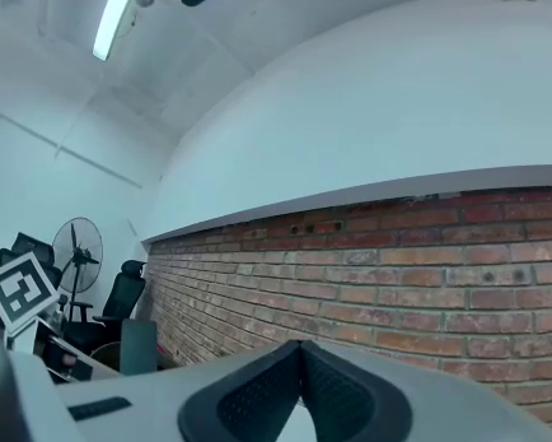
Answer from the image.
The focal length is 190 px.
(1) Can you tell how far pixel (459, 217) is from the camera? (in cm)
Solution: 38.7 centimeters
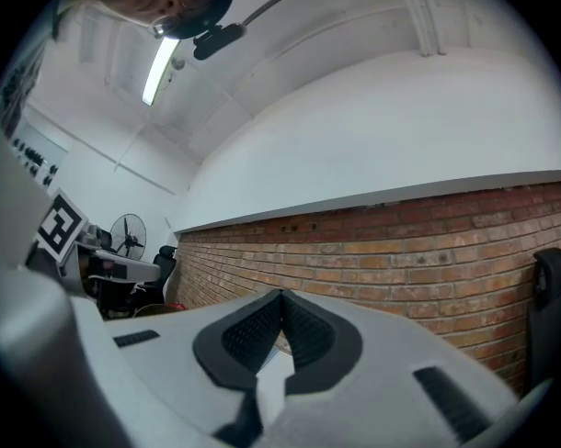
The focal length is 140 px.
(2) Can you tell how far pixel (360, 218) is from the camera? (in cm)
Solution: 54.8 centimeters
